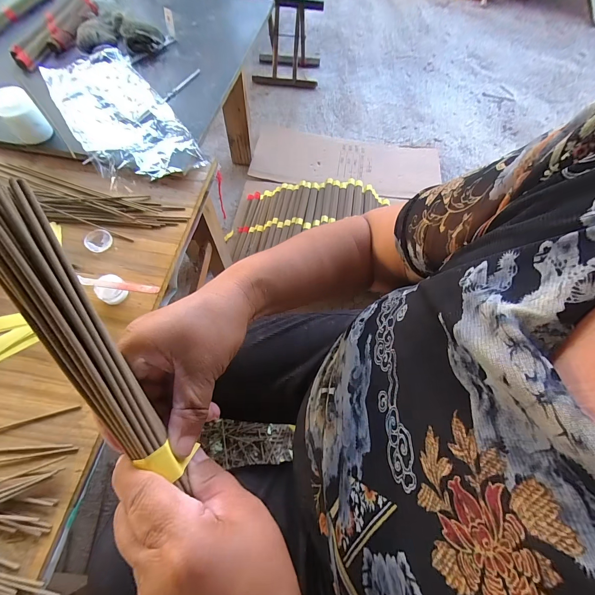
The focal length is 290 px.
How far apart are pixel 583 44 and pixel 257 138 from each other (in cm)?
184.3

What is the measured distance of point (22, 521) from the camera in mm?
296

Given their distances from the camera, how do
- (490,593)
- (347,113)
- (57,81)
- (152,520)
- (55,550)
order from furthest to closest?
1. (347,113)
2. (57,81)
3. (55,550)
4. (152,520)
5. (490,593)

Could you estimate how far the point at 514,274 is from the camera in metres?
0.150

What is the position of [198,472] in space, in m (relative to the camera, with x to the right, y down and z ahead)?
(-0.059, 0.104, 0.174)

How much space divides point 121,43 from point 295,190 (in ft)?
1.722

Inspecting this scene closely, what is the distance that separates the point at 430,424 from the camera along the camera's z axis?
0.531 ft

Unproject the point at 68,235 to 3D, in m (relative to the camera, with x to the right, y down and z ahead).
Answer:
(-0.360, -0.098, 0.459)

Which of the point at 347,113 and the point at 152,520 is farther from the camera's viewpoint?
the point at 347,113

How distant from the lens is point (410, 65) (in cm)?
143.8

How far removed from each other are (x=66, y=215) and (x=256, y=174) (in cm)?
73.9

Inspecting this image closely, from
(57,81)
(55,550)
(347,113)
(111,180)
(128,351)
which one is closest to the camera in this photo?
(128,351)

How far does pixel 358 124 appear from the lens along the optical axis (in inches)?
49.39

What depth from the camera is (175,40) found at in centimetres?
70.4

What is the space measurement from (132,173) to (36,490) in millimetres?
446

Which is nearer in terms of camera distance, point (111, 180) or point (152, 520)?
point (152, 520)

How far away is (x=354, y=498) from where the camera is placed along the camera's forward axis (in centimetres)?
19.1

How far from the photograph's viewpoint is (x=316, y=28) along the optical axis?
1560 millimetres

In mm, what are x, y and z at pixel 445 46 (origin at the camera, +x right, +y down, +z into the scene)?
(771, -1310, 1524)

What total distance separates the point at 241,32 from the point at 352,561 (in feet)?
3.542

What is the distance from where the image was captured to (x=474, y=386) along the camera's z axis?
5.85 inches

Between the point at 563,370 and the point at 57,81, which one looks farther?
the point at 57,81

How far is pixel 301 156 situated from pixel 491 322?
3.774 ft
